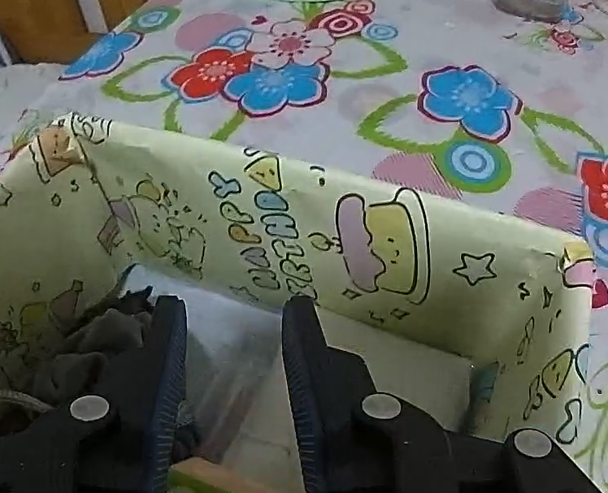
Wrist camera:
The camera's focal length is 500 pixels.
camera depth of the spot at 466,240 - 14 cm.
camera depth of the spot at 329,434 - 8 cm.
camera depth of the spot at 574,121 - 31 cm.
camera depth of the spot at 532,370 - 13 cm.
